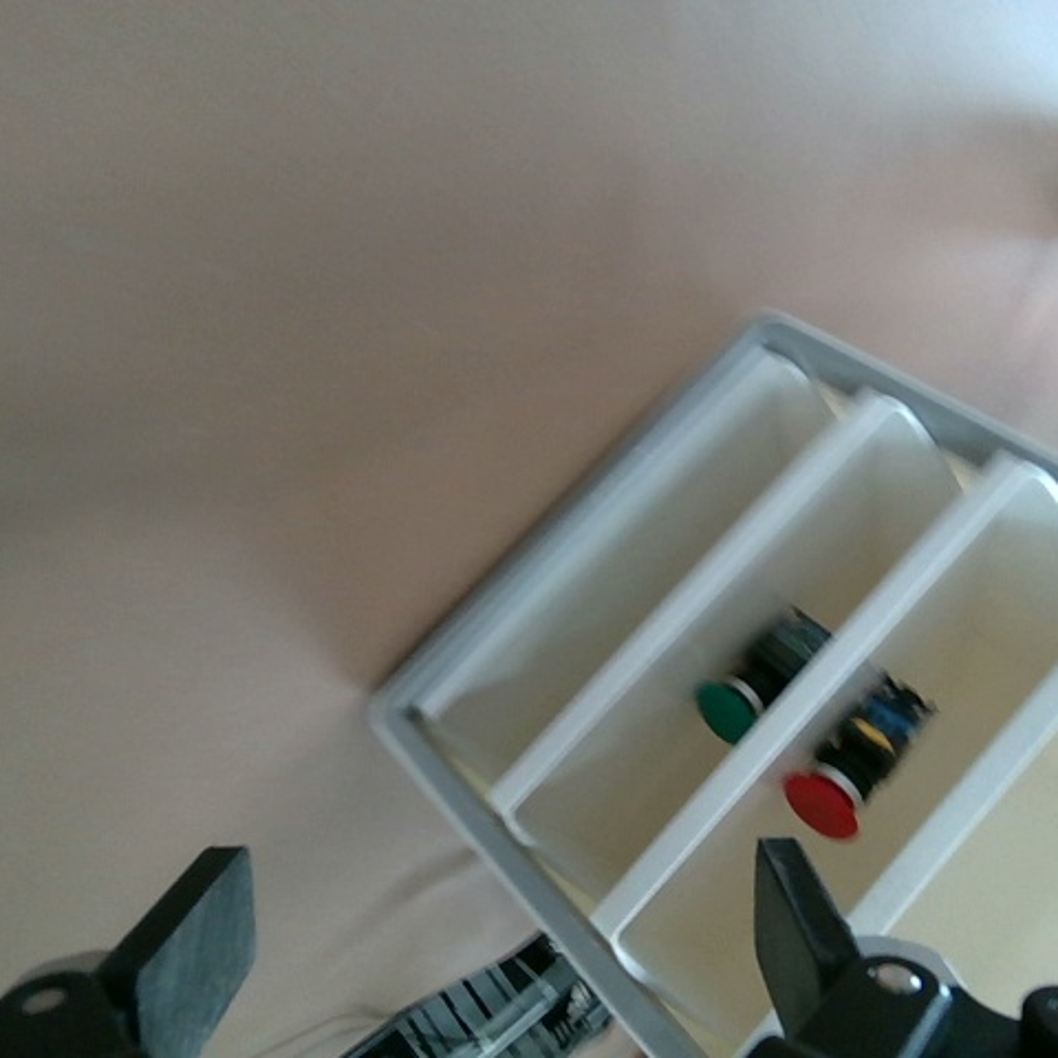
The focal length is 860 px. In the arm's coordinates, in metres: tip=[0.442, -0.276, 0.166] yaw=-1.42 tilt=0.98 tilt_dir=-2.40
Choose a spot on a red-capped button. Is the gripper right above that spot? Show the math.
Red-capped button: pixel (816, 799)
Spot straight below the gripper: (143, 417)
Offset right in the image ~ 0.152 m
Offset up in the image ~ -0.189 m
Image right, in the arm's axes = (cos(yaw), sin(yaw)) = (cos(-1.42), sin(-1.42)) = (0.150, -0.989)
Image up, in the arm's axes = (-sin(yaw), cos(yaw)) = (0.989, 0.150)
Move = offset right * image right + offset up * image up = 0.152 * (0.150, -0.989) + (-0.189) * (0.989, 0.150) = (-0.164, -0.179) m
Target = tip + move = (0.442, -0.276) + (-0.164, -0.179) = (0.278, -0.455) m
Length of the move = sqrt((-0.164)**2 + (-0.179)**2) = 0.243 m
Lined up (within 0.02 m)? 0.243 >= 0.02, so no
